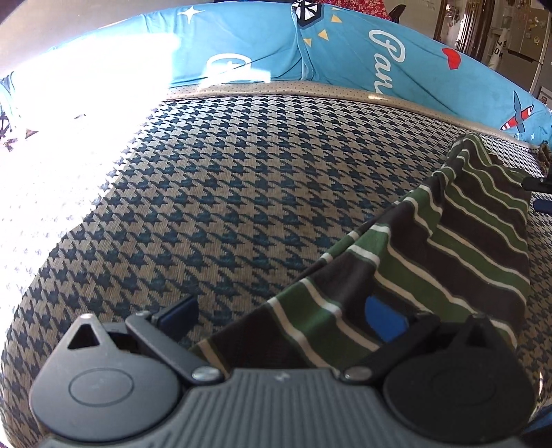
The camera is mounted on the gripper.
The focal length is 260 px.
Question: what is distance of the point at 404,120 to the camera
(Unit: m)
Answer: 0.371

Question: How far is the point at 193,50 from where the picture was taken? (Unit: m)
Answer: 0.345

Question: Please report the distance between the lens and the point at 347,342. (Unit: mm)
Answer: 147

